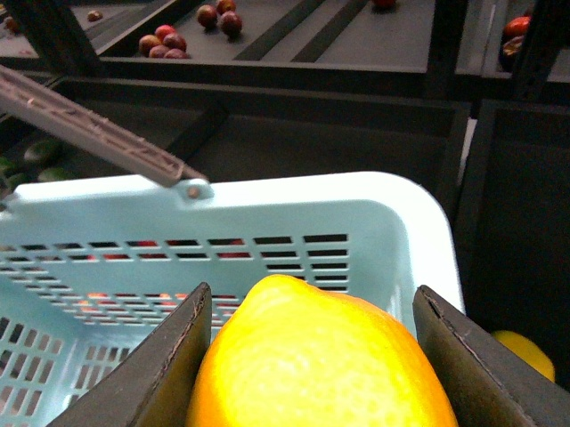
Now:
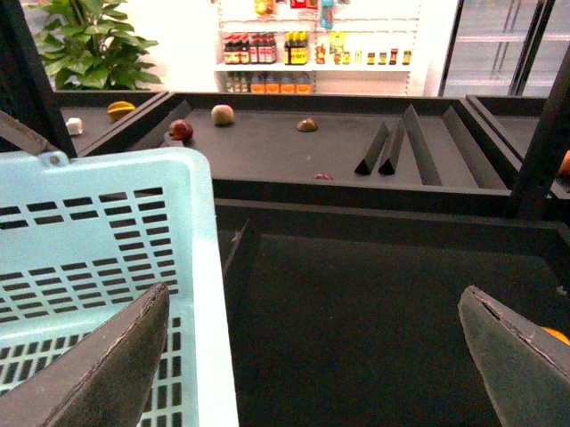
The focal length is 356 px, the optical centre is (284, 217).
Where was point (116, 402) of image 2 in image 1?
on the gripper
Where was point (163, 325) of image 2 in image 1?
on the gripper
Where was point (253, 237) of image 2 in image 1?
hidden
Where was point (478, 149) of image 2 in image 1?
out of view
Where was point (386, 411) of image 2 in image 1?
out of view
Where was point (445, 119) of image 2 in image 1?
out of view
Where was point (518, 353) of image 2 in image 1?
on the gripper
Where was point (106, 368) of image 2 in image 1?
on the gripper
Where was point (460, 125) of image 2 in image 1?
out of view
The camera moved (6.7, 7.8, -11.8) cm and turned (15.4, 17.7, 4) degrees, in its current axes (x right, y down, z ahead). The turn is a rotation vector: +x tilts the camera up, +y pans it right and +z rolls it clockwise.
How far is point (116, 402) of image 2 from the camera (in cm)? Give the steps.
Match in image 1: it moves with the camera, so can't triangulate
Depth by eye ≈ 7.4 cm
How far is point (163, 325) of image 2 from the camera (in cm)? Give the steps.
Match in image 1: it moves with the camera, so can't triangulate
Depth by eye ≈ 9.6 cm
